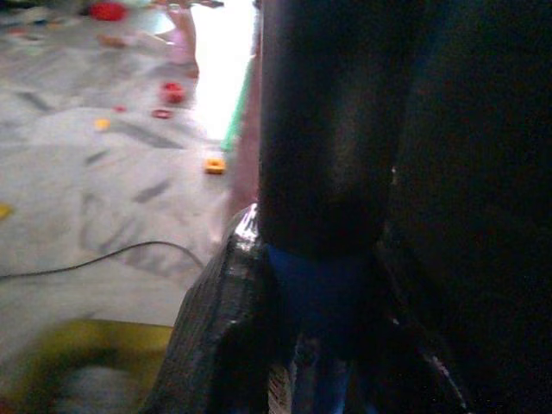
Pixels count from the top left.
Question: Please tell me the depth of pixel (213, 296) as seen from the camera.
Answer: About 6.0 centimetres from the camera.

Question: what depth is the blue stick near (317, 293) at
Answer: 6.4 centimetres from the camera.

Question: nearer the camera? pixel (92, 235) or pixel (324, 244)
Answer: Pixel (324, 244) is in front.

